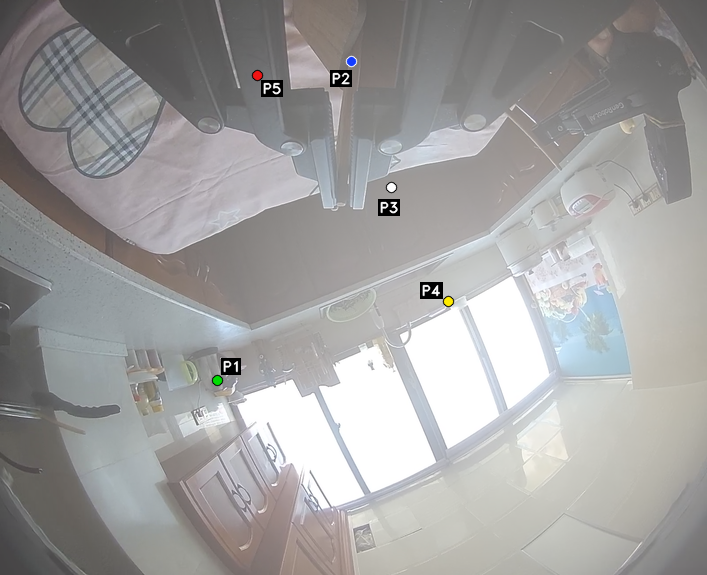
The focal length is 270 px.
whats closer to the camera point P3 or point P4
Looks like point P3.
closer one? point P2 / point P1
Point P2 is the nearer one.
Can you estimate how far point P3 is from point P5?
~57.6 inches
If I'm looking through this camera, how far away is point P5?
About 1.9 inches from the camera.
